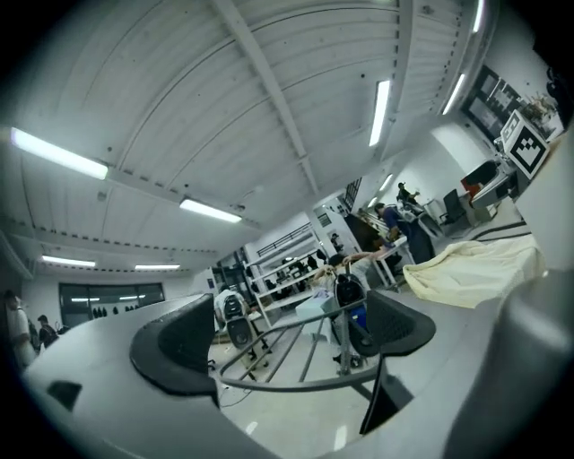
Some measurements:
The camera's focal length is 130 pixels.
> What depth would a depth sensor at the camera report for the surface at [316, 180]? Round it.
About 3.2 m.
> From this vantage point, how far off is the surface at [225, 142]? Round it.
About 1.5 m.
> Say the depth of the surface at [268, 146]. Round it.
About 1.8 m.
> Which is closer: the surface at [322, 195], the surface at [304, 177]?
The surface at [304, 177].
> Depth to the surface at [212, 252], please. Round it.
About 4.1 m.
> I need to know if the surface at [221, 340] is closer than 6 m to the camera.
Yes.
> Kindly provide the distance between the surface at [225, 142] and the surface at [221, 340]. Round it.
About 5.2 m.
